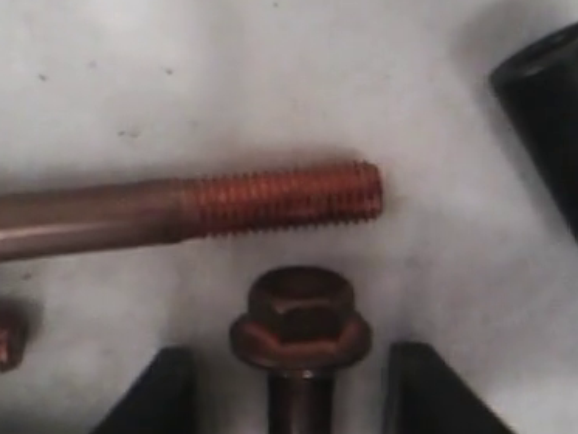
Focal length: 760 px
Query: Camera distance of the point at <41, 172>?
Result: approximately 0.114 m
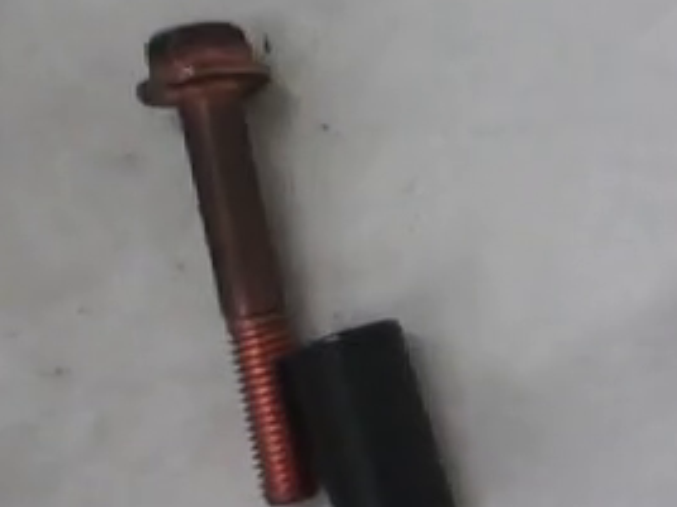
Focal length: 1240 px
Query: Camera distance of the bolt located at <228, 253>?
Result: approximately 0.168 m
